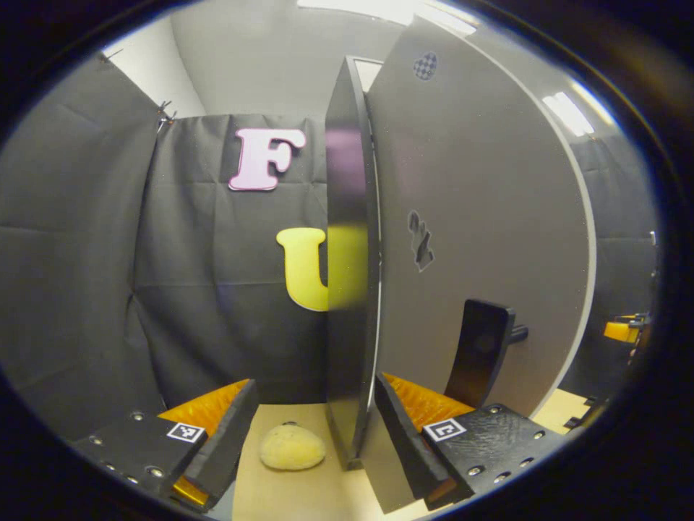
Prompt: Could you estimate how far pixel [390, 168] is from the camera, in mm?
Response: Along the camera's viewing axis, pixel [390, 168] is 280 mm out.

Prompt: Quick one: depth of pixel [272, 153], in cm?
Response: In camera coordinates, pixel [272, 153] has a depth of 77.4 cm.

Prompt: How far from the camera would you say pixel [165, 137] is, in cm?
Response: The z-distance from the camera to pixel [165, 137] is 59.2 cm.

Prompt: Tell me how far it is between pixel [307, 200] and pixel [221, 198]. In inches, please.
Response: distance from pixel [307, 200] to pixel [221, 198] is roughly 12.2 in

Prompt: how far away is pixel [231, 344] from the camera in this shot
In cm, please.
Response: Relative to the camera, pixel [231, 344] sits at a depth of 64.3 cm.

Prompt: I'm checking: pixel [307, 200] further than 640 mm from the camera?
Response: Yep.

